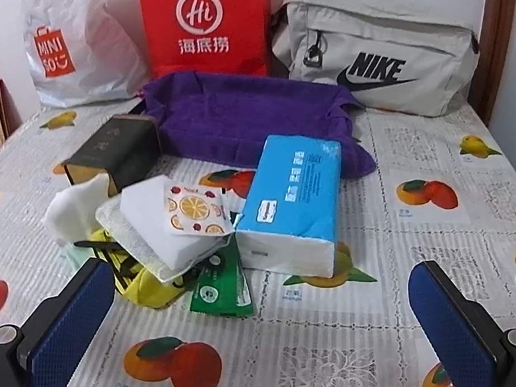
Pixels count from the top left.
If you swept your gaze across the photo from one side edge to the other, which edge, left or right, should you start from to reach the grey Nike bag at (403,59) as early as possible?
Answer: right
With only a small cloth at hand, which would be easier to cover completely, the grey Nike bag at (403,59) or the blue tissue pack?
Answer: the blue tissue pack
